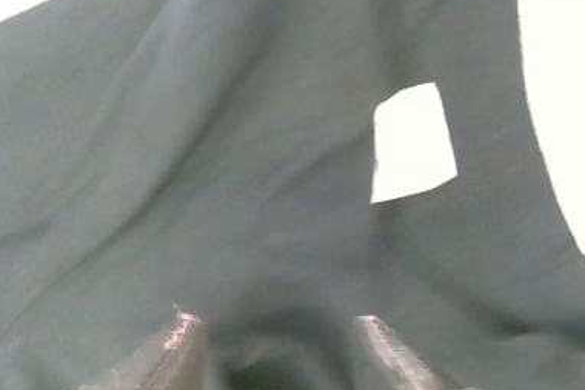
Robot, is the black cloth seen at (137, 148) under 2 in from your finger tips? No.
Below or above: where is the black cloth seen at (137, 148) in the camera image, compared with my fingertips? Above.
